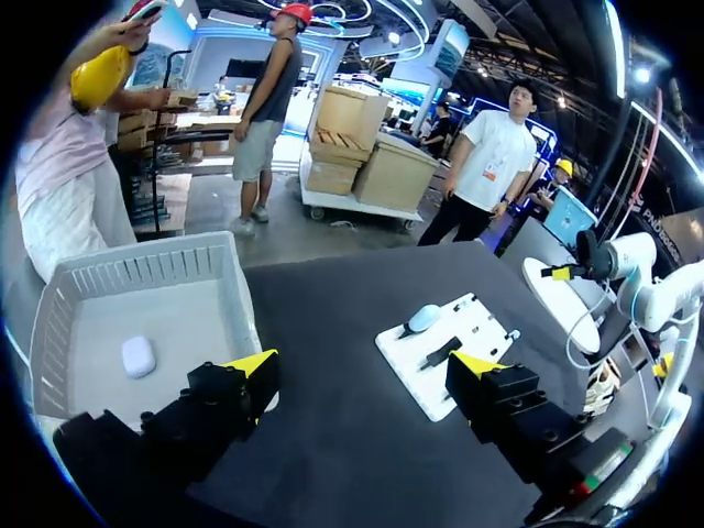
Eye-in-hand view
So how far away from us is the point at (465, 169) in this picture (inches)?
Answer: 42.7
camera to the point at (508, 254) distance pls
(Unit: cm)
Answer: 139.9
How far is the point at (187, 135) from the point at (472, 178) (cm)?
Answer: 197.6
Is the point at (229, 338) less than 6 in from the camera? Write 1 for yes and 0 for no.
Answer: 0
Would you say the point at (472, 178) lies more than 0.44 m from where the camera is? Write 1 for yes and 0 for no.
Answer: 1
